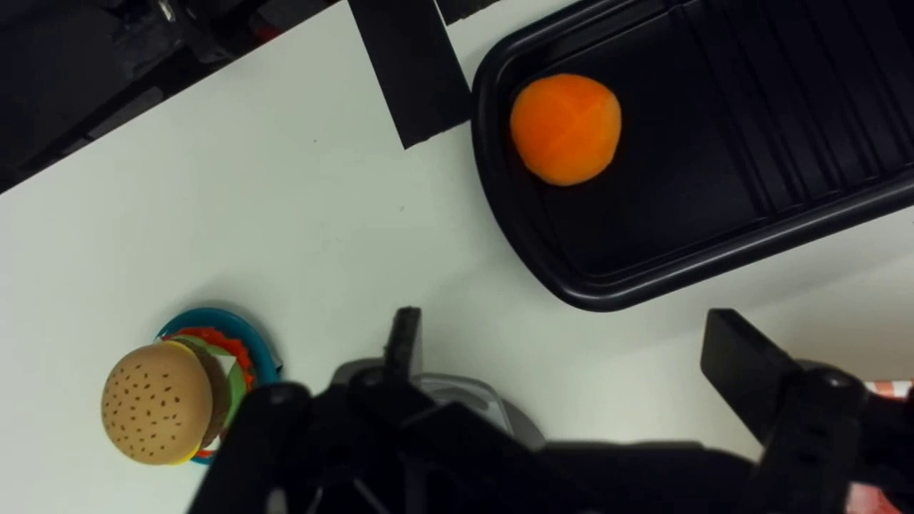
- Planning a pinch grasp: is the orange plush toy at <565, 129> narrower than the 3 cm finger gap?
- No.
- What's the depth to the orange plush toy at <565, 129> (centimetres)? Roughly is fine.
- The distance between the lens and the orange plush toy at <565, 129> is 25 cm.
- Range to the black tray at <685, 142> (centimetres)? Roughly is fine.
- From where the picture was taken, the black tray at <685, 142> is about 28 cm away.
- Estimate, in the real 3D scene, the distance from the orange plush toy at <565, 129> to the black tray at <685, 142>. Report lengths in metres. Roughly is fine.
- Measured point to point, the orange plush toy at <565, 129> and the black tray at <685, 142> are 0.08 m apart.
